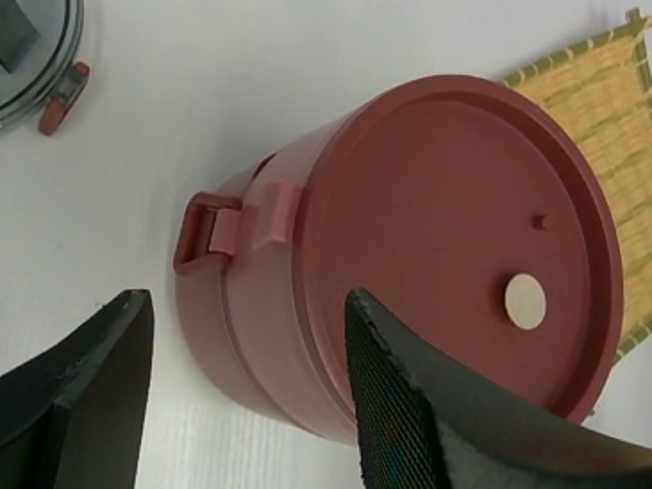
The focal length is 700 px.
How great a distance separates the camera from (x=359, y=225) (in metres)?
0.25

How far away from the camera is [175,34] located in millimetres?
388

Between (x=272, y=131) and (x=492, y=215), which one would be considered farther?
(x=272, y=131)

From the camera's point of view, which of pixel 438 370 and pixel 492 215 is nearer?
pixel 438 370

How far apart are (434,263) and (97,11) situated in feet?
0.78

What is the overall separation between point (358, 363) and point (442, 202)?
13.8cm

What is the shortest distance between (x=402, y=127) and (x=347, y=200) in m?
0.04

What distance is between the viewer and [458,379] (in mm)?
99

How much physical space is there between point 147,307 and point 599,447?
9.7 centimetres

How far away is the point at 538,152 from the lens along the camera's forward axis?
0.953ft

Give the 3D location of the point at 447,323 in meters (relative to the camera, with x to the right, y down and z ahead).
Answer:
(0.043, 0.028, 0.261)

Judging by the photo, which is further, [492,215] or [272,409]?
[272,409]

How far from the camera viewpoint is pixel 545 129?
0.28m

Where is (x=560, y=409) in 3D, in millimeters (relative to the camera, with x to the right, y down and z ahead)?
(88, 63, 280)

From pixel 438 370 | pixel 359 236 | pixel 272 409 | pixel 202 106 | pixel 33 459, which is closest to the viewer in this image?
pixel 33 459

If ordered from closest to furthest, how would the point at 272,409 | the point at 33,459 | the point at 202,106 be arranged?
the point at 33,459 → the point at 272,409 → the point at 202,106

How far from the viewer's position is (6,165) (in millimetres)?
337

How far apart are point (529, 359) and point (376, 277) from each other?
0.240 feet

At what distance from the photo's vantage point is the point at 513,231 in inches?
11.03

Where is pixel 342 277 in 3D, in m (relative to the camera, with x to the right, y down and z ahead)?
(0.005, 0.011, 0.240)

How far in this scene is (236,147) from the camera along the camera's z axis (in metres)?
0.40

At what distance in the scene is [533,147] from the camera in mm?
289

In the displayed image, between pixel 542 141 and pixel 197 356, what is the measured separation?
7.90 inches
